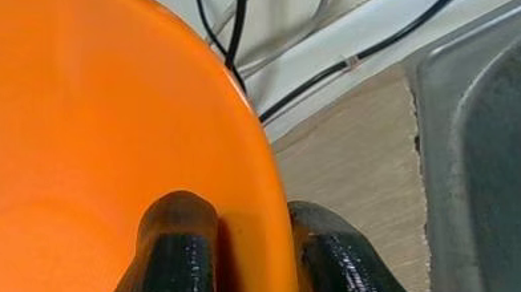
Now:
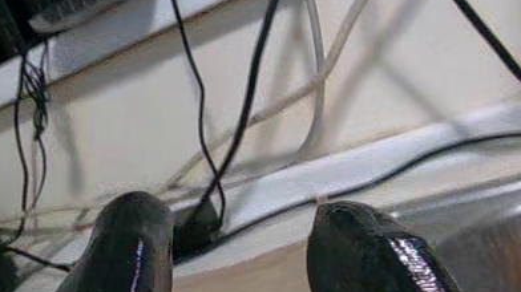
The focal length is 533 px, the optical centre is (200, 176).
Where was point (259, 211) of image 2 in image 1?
[286, 90]
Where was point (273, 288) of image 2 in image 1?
[308, 157]
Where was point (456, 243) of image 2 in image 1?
[517, 57]
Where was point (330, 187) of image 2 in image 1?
[359, 46]
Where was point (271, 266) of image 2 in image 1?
[304, 137]
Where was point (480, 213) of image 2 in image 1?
out of view
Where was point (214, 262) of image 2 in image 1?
hidden
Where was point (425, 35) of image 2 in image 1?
out of view
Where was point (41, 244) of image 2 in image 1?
hidden
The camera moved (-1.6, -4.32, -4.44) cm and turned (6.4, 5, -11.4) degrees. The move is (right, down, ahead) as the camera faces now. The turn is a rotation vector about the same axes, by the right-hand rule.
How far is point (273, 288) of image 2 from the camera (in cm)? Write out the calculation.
Same point in image 1: (308, 157)
Lens distortion: small
With the camera's turn undone = (308, 157) rotated by (-6.4, -5, 11.4) degrees = (257, 233)
Shift in y = 233 - 288 = -55 px
Pixels from centre = 233 - 176 = 57 px
Depth = (focal length * move down - pixels from centre * move ahead) / shift = (533 * (-4.32) - 57 * (-4.44)) / (-55) = (-2302.56 - (-253.08)) / (-55) = -2049.48 / (-55) = 37.3 cm
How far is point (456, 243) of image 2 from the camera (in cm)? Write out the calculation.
Same point in image 1: (517, 57)
Lens distortion: small
With the camera's turn undone = (517, 57) rotated by (-6.4, -5, 11.4) degrees = (464, 178)
Shift in y = 178 - 243 = -65 px
Pixels from centre = 178 - 176 = 2 px
Depth = (focal length * move down - pixels from centre * move ahead) / shift = (533 * (-4.32) - 2 * (-4.44)) / (-65) = (-2302.56 - (-8.88)) / (-65) = -2293.68 / (-65) = 35.3 cm
